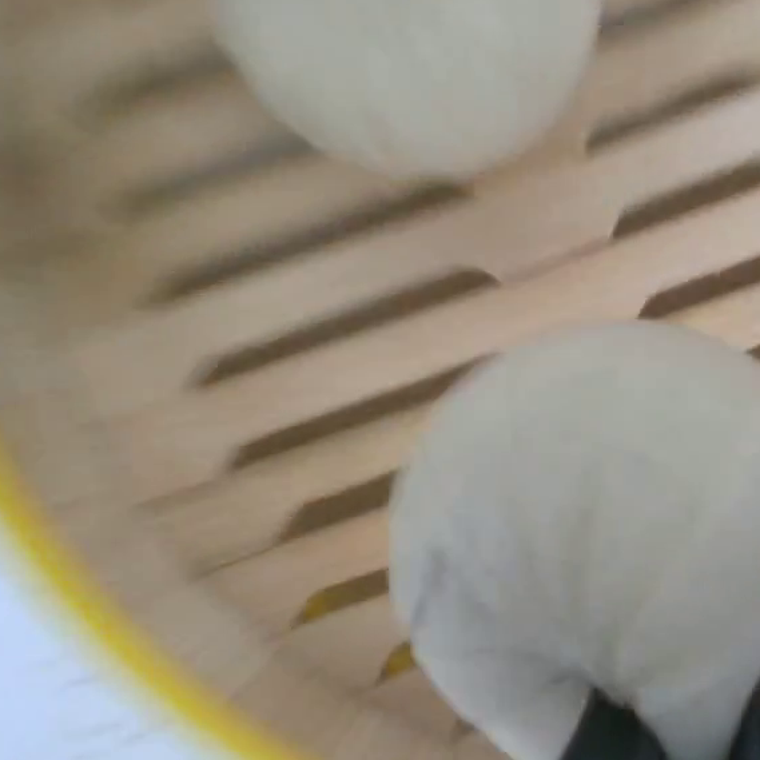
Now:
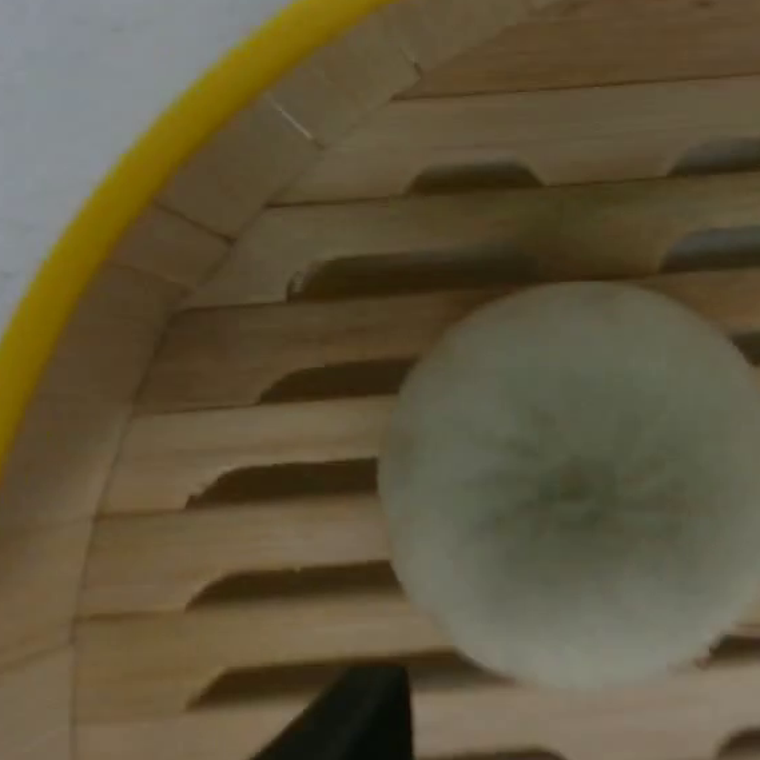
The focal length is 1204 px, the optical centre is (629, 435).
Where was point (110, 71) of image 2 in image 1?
out of view
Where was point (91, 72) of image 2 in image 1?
out of view
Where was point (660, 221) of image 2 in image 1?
out of view
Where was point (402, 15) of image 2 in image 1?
out of view
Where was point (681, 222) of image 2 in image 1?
out of view
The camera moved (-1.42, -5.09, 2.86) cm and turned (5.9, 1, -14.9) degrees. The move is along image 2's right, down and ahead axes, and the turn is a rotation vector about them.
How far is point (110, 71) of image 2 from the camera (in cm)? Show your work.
In image 1: out of view, so can't triangulate
Depth: about 21.6 cm
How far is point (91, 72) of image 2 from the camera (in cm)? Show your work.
In image 1: out of view, so can't triangulate
Depth: about 21.5 cm
